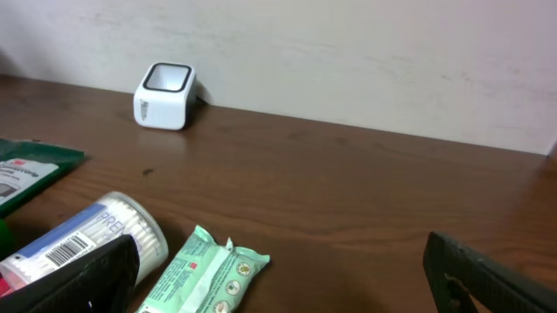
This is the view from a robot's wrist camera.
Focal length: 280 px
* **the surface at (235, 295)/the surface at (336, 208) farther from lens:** surface at (336, 208)
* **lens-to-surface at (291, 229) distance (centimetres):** 33
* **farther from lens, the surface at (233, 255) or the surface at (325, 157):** surface at (325, 157)
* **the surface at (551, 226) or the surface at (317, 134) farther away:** surface at (317, 134)
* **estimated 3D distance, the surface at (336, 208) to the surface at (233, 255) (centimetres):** 17
